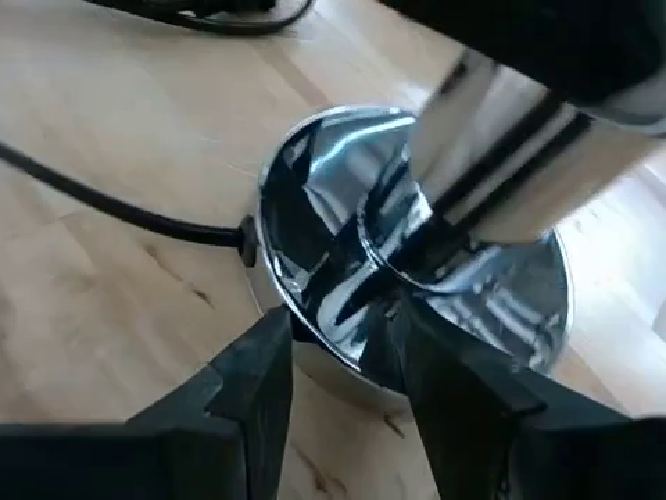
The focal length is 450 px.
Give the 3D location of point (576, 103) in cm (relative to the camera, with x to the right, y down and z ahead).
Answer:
(3.3, -2.0, 6.4)

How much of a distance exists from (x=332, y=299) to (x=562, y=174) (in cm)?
5.4

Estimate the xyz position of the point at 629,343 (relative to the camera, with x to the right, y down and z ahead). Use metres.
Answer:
(0.098, 0.031, 0.155)

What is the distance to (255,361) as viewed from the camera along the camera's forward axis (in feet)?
0.241

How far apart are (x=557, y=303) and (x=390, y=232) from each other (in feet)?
0.185

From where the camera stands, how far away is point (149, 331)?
0.105 m

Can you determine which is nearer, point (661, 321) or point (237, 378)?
point (237, 378)

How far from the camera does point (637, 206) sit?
0.200m

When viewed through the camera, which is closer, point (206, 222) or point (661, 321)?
point (206, 222)

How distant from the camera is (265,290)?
0.110m

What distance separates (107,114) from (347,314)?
9.4cm

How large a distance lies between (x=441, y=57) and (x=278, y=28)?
0.081 metres

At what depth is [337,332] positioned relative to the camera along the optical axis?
0.102 meters

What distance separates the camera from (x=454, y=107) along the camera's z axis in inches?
3.19

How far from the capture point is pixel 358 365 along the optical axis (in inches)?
3.96

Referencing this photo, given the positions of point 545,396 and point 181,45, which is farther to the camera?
point 181,45

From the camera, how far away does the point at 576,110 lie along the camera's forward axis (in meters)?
0.066
